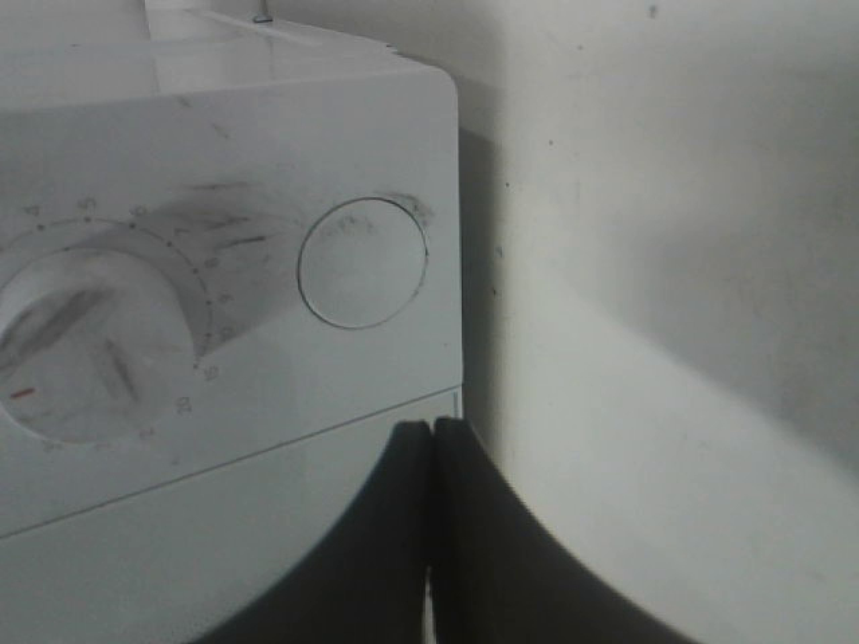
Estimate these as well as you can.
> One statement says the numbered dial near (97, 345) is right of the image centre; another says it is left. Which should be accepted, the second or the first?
the second
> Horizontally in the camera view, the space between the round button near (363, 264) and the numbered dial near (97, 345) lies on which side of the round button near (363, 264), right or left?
left
